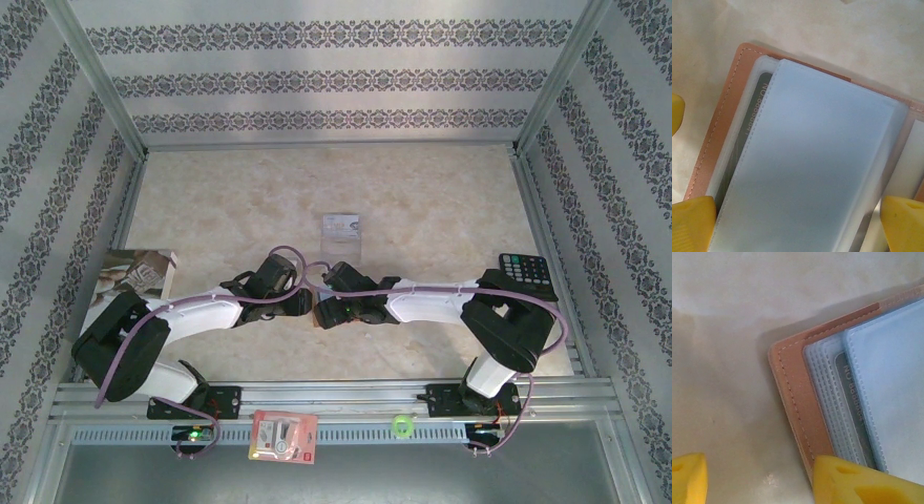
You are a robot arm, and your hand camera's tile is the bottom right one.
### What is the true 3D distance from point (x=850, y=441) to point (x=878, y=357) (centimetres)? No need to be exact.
The distance is about 3 cm.

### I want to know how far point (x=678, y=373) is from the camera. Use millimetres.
Around 94 mm.

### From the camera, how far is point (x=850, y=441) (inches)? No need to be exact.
5 in or so.

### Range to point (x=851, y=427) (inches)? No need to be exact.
5 in or so.

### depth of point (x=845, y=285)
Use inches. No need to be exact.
Roughly 5 in from the viewpoint.

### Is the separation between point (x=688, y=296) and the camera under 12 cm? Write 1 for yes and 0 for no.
1

